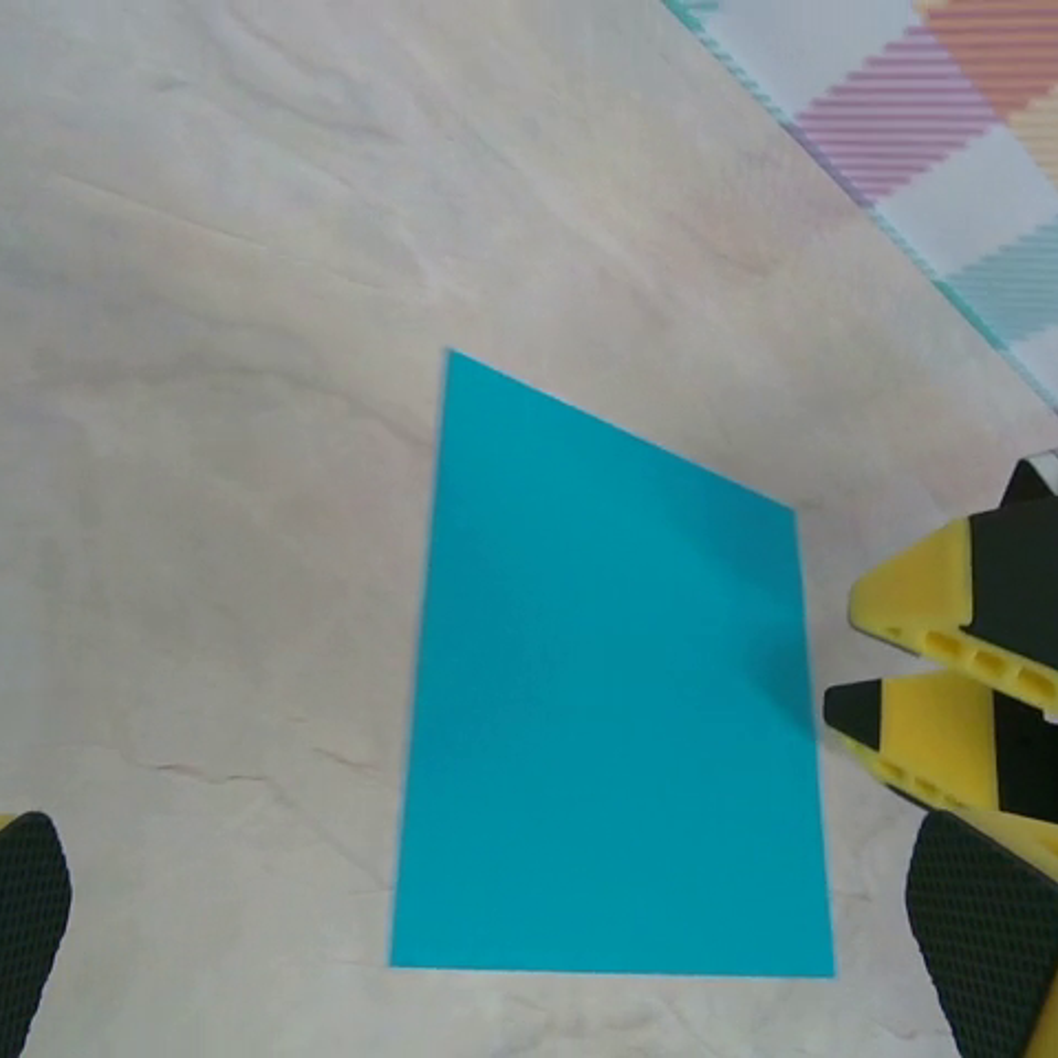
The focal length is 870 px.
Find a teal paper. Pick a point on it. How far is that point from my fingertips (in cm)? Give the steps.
Where the fingertips would meet: at (484, 859), depth ~ 9.3 cm
Teal paper: at (609, 816), depth ~ 28.5 cm
Forward = object depth - fingertip depth = 28.5 - 9.3 = 19.2 cm
Right of the fingertips ~ 4.3 cm
Down from the fingertips ~ 5.9 cm
Total distance = sqrt(forward**2 + right**2 + down**2) = sqrt(19.2**2 + 4.3**2 + 5.9**2) = 20.5 cm
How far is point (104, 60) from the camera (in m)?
0.260
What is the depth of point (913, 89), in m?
0.516
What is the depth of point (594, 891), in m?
0.272
